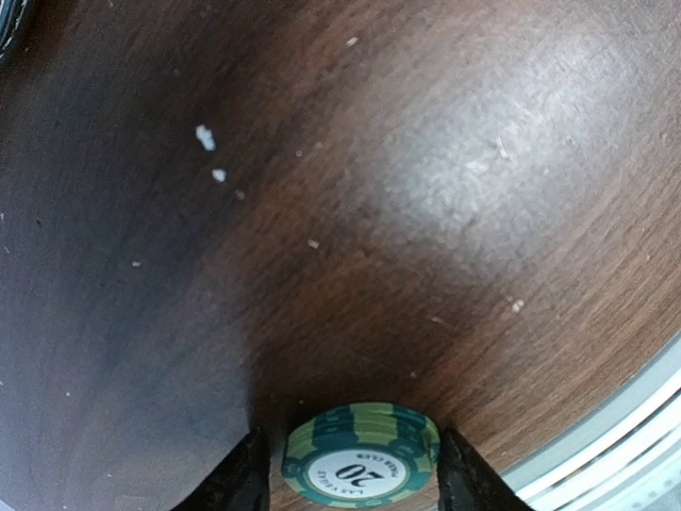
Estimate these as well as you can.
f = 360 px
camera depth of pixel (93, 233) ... 6 centimetres
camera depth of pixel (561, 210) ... 6 centimetres
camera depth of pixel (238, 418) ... 9 centimetres
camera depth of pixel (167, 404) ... 9 centimetres
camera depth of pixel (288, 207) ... 6 centimetres
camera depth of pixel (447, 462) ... 8 centimetres
